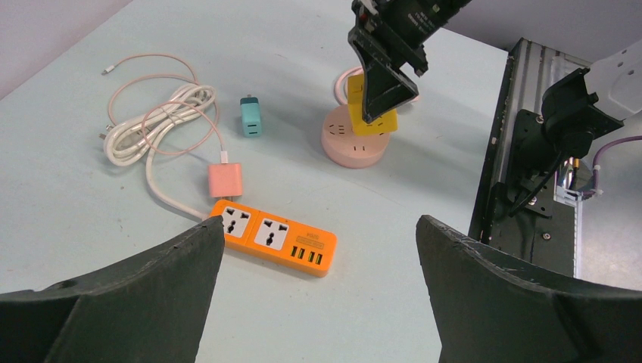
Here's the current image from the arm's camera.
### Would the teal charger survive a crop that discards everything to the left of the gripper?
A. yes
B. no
B.

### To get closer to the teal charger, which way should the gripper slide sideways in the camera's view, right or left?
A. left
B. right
A.

